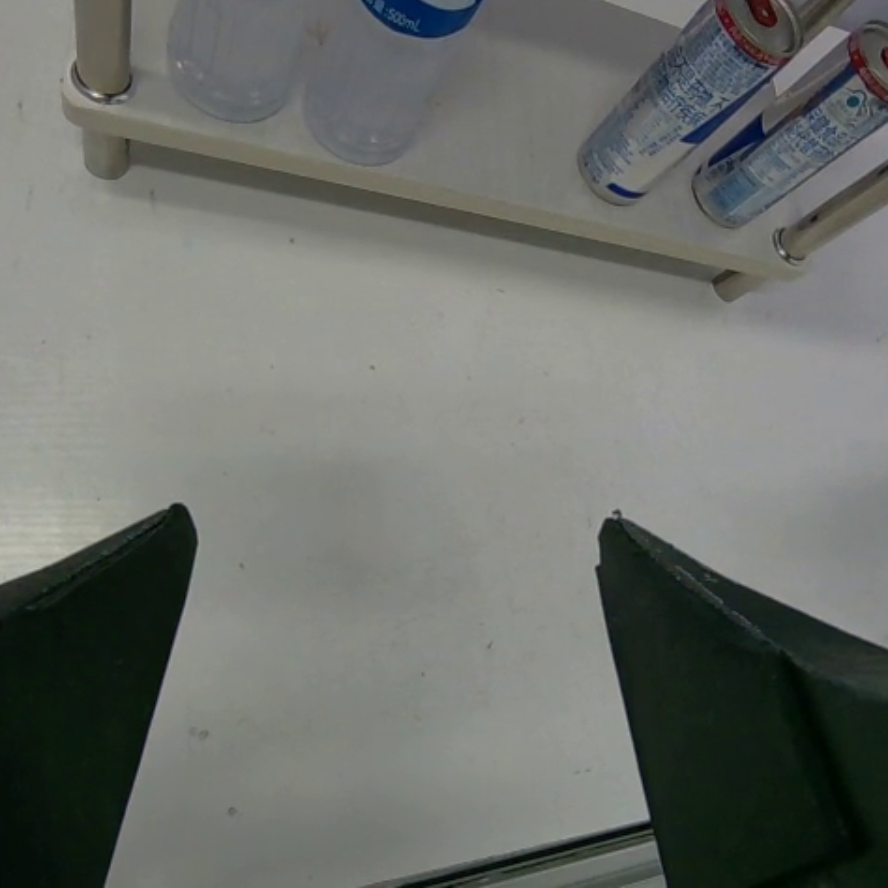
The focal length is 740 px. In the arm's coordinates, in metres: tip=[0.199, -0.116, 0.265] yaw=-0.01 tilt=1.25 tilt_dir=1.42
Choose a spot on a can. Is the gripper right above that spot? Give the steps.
Can: pixel (744, 34)
Going straight down, the gripper lands at: (216, 630)
Offset right in the image ≈ 0.198 m
Offset up in the image ≈ 0.277 m
Image right, in the arm's axes = (cos(yaw), sin(yaw)) = (cos(-0.01), sin(-0.01)) = (1.000, -0.010)
Image up, in the arm's axes = (-sin(yaw), cos(yaw)) = (0.010, 1.000)
Move = offset right · image right + offset up · image up = 0.198 · (1.000, -0.010) + 0.277 · (0.010, 1.000) = (0.201, 0.275) m
Goal = tip + move = (0.199, -0.116) + (0.201, 0.275) = (0.400, 0.159) m
Distance to move = √(0.201² + 0.275²) = 0.341 m
Lined up (within 0.02 m)? 0.341 ≥ 0.02, so no
